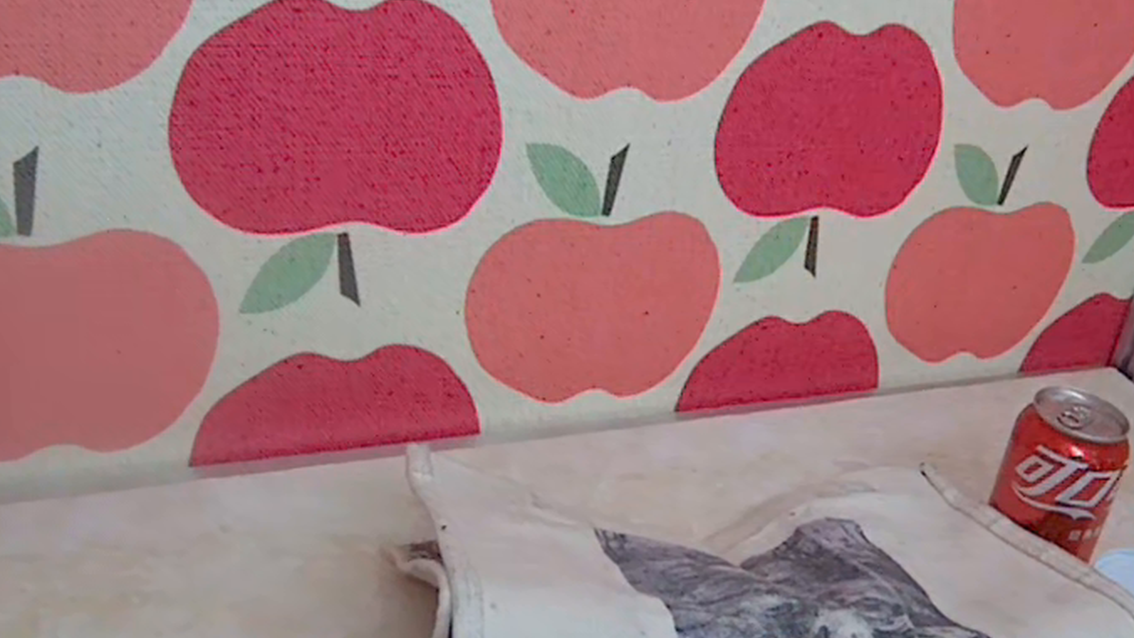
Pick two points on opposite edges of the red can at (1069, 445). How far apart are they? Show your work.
Physical size: about 8.2 cm
Endpoints: (1038, 536), (1088, 393)
Apparent size = sqrt((1088 - 1038)^2 + (536 - 393)^2) = 151 px
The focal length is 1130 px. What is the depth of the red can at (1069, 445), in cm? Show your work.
Depth = focal length * physical size / apparent size = 1130 * 8.2 / 151 = 61.4 cm
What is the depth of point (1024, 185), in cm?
89.7
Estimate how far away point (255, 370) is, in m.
0.690
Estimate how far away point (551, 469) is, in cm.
72.6
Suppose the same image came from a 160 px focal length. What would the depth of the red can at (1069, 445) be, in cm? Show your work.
Depth = focal length * physical size / apparent size = 160 * 8.2 / 151 = 8.7 cm
